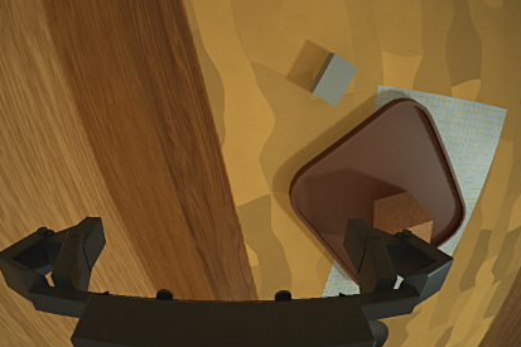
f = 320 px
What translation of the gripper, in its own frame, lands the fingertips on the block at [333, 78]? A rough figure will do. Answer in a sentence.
To bring the fingertips to the block at [333, 78], the gripper must move 5 inches to the right, 2 inches up and 9 inches forward.

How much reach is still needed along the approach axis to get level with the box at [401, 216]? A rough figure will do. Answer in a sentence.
The gripper's remaining advance to be level with the box at [401, 216] is 8 inches.

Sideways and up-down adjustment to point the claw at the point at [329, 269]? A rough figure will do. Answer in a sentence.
To point right at the point at [329, 269], I need to shift 7 inches to the right and 10 inches down.

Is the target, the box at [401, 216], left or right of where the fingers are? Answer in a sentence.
With the gripper as reference, the box at [401, 216] sits to the right.

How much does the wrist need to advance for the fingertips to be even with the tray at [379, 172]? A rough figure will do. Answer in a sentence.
Measured along the approach axis, the fingertips are short of the tray at [379, 172] by 10 inches.

